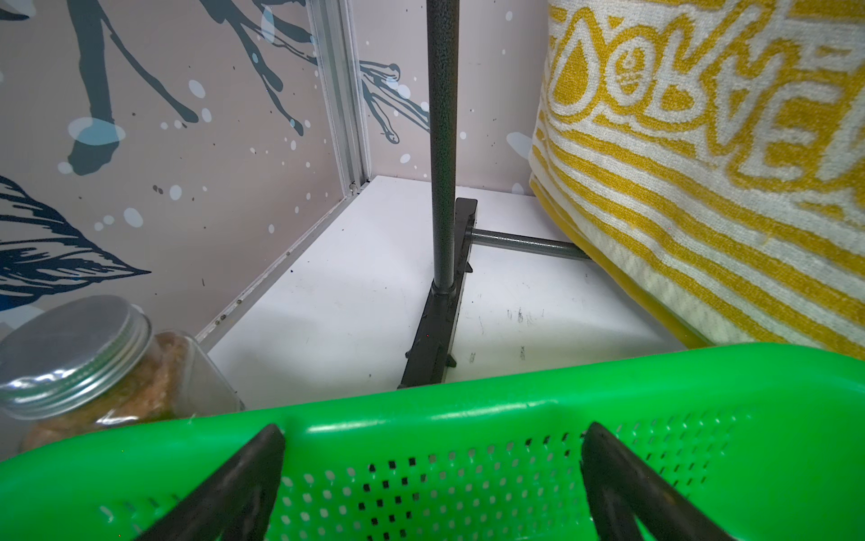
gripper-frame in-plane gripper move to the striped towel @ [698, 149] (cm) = 15.4 right, 6.4 up
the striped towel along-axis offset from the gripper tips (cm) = 12.2
